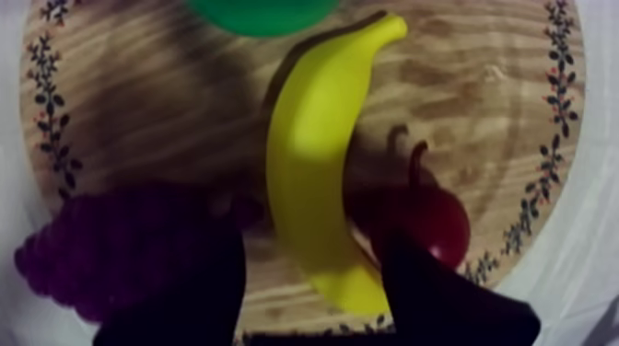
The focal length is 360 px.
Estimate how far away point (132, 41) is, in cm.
14.7
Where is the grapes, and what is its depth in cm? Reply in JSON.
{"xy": [101, 248], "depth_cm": 12.9}
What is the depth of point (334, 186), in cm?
14.7
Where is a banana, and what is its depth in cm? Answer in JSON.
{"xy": [313, 176], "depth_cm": 14.3}
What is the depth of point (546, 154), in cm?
18.0
